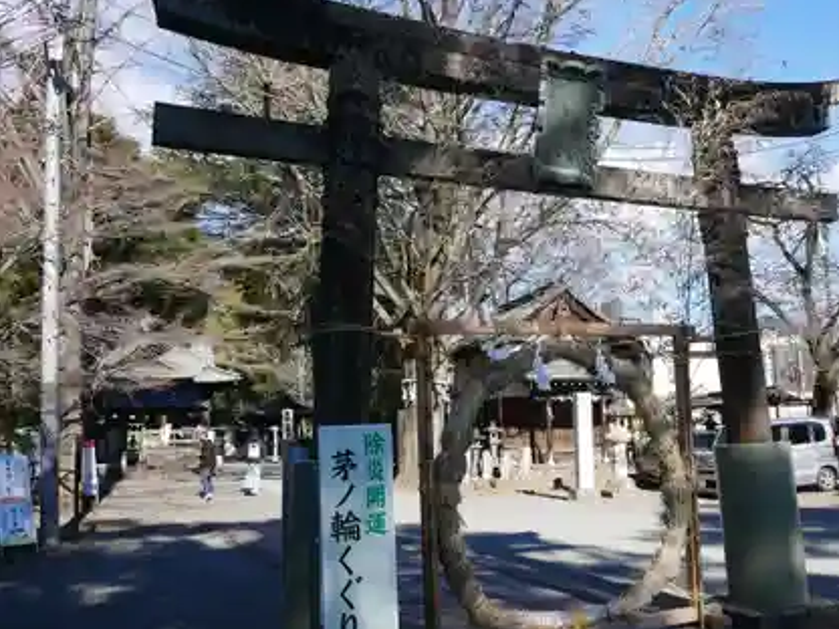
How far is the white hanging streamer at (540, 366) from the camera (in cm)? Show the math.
Edge pixels: (539, 342), (543, 391)
Real span ≈ 34.6 cm
Apparent span = sqrt((543 - 539)^2 + (391 - 342)^2) = 49 px
Focal length ≈ 960 px
Depth = focal length * real span / apparent span = 960 * 34.6 / 49 = 677.9 cm
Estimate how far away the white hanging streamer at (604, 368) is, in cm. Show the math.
Edge pixels: (597, 346), (614, 385)
Real span ≈ 30.8 cm
Apparent span = sqrt((614 - 597)^2 + (385 - 346)^2) = 43 px
Depth = focal length * real span / apparent span = 960 * 30.8 / 43 = 687.6 cm
